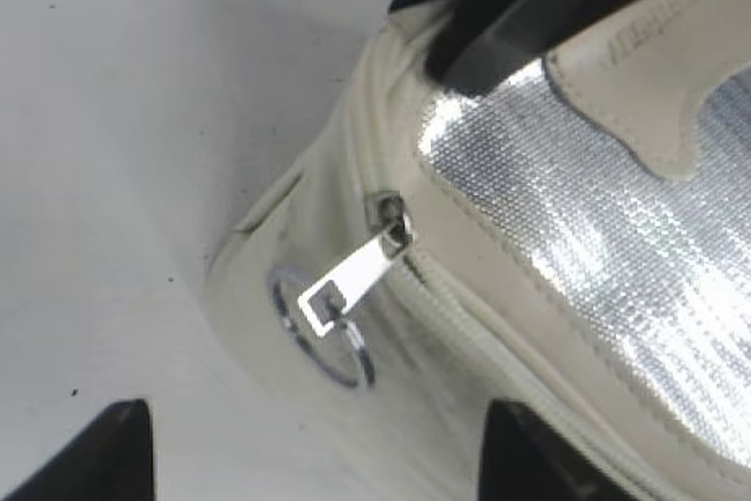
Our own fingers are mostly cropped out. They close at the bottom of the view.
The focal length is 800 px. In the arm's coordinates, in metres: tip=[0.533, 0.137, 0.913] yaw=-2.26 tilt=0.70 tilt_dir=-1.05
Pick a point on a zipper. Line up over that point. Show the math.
Zipper: pixel (348, 293)
Going straight down, the gripper lands at: (177, 472)
Offset right in the picture: about 0.013 m
Offset up in the picture: about 0.033 m
Picture right, in the arm's axes = (cos(yaw), sin(yaw)) = (cos(-2.26), sin(-2.26)) = (-0.636, -0.772)
Picture up, in the arm's axes = (-sin(yaw), cos(yaw)) = (0.772, -0.636)
Move = offset right * picture right + offset up * picture up = 0.013 * (-0.636, -0.772) + 0.033 * (0.772, -0.636) = (0.017, -0.031) m
Target = tip + move = (0.533, 0.137) + (0.017, -0.031) = (0.550, 0.106) m
Distance to move = sqrt(0.017^2 + (-0.031)^2) = 0.035 m
Lined up before the move (within 0.02 m)? 0.035 >= 0.02, so no
